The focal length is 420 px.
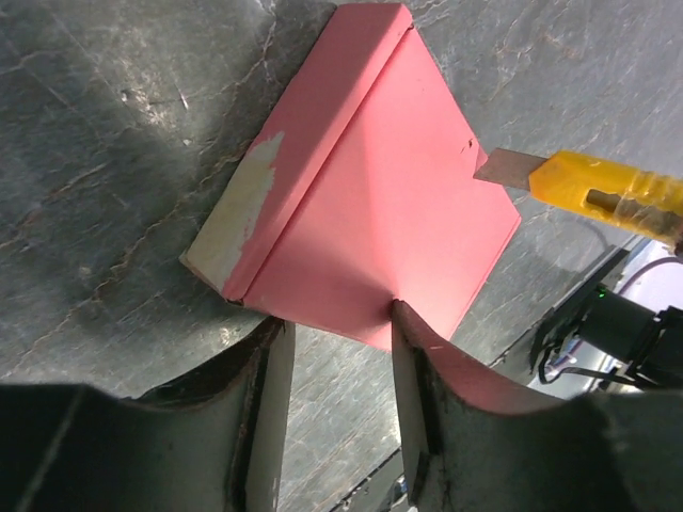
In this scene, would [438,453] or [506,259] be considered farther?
[506,259]

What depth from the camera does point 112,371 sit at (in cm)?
11.7

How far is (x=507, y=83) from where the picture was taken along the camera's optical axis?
18.3cm

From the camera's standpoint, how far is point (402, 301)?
0.143 m

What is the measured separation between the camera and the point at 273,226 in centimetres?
10.0

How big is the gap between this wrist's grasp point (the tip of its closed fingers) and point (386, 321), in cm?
1.7

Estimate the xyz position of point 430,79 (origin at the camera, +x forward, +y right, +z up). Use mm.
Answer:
(113, 22, 48)

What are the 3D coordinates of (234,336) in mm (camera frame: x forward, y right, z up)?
(142, -39, -27)

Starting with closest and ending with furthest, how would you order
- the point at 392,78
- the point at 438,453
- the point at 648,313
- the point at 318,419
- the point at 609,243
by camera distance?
1. the point at 438,453
2. the point at 392,78
3. the point at 318,419
4. the point at 648,313
5. the point at 609,243

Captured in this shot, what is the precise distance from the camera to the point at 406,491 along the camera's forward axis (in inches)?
13.13

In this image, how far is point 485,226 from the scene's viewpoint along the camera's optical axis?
16.9 centimetres

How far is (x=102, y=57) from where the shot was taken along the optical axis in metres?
0.083

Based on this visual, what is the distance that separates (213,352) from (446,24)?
13.7 cm

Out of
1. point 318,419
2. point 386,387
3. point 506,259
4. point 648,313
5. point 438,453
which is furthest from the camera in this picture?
point 648,313

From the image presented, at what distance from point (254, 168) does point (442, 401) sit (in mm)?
73

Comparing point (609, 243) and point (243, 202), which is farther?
point (609, 243)

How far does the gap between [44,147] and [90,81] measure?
16mm

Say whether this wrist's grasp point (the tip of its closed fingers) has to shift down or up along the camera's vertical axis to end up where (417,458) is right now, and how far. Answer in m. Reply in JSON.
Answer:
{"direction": "down", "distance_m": 0.025}

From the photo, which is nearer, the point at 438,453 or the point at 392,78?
the point at 438,453

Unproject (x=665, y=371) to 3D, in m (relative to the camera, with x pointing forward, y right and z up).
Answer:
(0.383, 0.294, -0.106)

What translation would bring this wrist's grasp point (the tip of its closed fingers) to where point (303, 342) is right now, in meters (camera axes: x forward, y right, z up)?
(0.020, -0.016, -0.015)

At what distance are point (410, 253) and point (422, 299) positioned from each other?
1.03 inches

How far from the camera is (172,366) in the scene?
0.130m

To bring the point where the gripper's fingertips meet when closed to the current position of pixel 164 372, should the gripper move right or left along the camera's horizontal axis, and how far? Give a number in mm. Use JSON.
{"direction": "left", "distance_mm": 55}

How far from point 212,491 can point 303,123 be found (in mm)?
81

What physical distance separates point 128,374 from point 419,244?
9.9 cm

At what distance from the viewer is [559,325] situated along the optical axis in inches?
16.38
